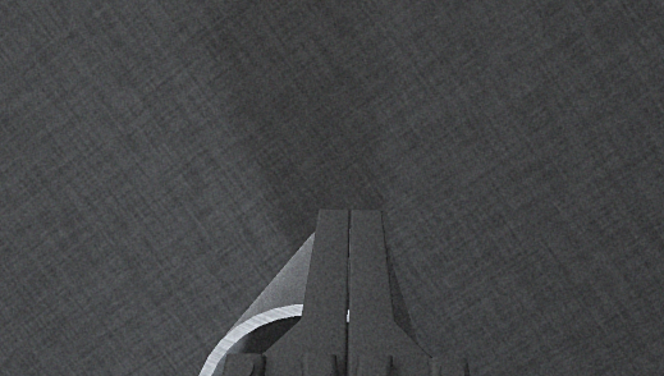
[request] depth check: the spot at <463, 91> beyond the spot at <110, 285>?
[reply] no
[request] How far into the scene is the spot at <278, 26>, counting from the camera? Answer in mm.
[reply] roughly 206 mm
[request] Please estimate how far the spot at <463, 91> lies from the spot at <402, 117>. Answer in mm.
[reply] roughly 31 mm
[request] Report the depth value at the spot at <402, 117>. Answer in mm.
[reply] roughly 209 mm
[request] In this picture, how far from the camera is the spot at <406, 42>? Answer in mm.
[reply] roughly 201 mm
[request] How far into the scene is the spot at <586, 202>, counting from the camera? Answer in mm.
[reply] roughly 208 mm
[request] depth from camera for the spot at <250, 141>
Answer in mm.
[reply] roughly 219 mm
